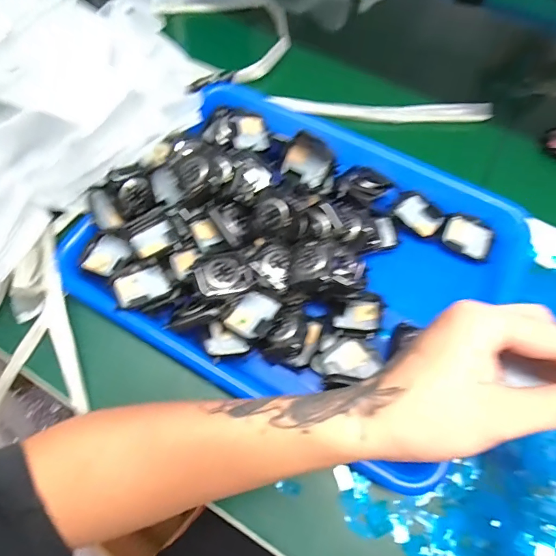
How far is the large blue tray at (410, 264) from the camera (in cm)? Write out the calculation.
Edges: (60, 273), (447, 466)
Actual span ≈ 35.0 cm
Apparent span = √((447 − 60)² + (466 − 273)²) = 432 px
Focal length ≈ 390 px
Depth = focal length × actual span / apparent span = 390 × 35.0 / 432 = 31.6 cm
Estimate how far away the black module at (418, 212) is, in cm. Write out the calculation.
Edges: (397, 198), (438, 230)
Actual span ≈ 4.7 cm
Apparent span = √((438 − 397)² + (230 − 198)²) = 52 px
Depth = focal length × actual span / apparent span = 390 × 4.7 / 52 = 35.2 cm
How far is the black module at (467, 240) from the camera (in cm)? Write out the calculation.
Edges: (443, 227), (492, 246)
Actual span ≈ 4.6 cm
Apparent span = √((492 − 443)² + (246 − 227)²) = 53 px
Depth = focal length × actual span / apparent span = 390 × 4.6 / 53 = 33.8 cm
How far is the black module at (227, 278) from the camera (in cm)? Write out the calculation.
Edges: (192, 275), (253, 275)
Actual span ≈ 4.7 cm
Apparent span = 253 − 192 = 61 px
Depth = focal length × actual span / apparent span = 390 × 4.7 / 61 = 30.0 cm
